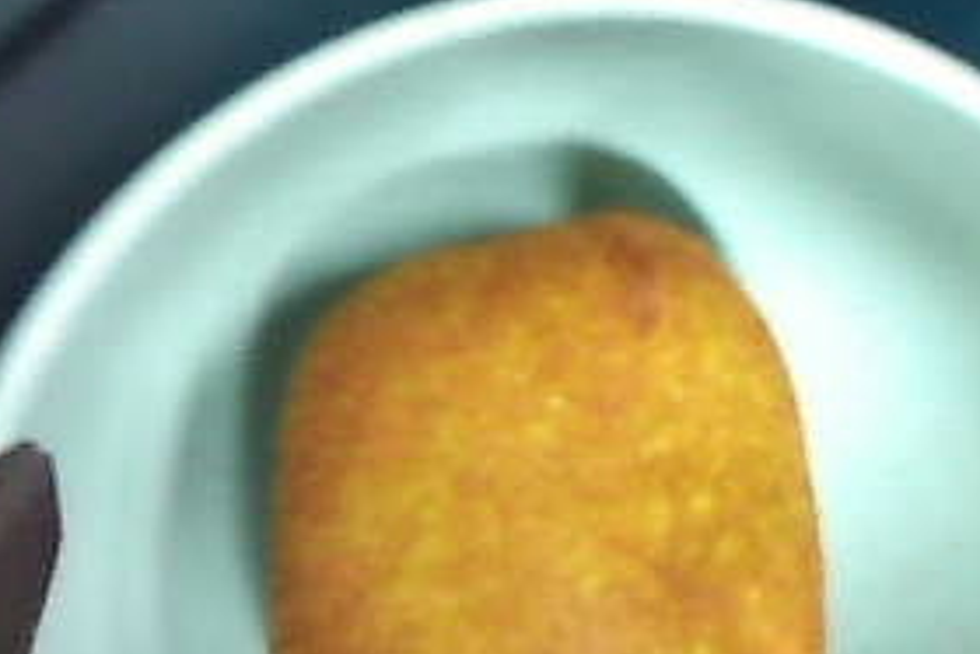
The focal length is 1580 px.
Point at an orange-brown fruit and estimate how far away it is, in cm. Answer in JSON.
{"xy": [547, 568], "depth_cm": 14.7}
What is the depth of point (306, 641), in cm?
15.1
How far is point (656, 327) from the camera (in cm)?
15.7
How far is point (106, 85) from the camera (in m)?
0.20
